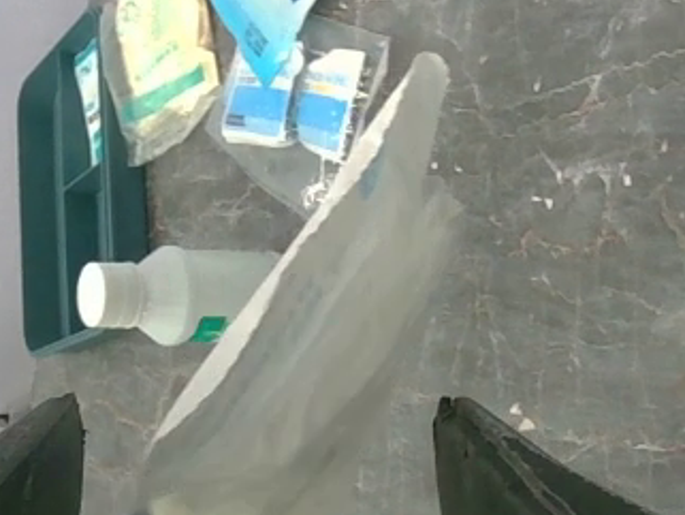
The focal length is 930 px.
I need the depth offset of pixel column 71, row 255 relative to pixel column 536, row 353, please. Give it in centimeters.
29.0 centimetres.
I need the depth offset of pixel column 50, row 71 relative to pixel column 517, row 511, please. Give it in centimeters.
56.2 centimetres.
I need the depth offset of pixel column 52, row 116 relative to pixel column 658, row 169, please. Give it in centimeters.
38.2 centimetres.
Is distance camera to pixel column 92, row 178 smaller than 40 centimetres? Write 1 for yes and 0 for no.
0
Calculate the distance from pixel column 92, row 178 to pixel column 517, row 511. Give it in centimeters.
54.2 centimetres.
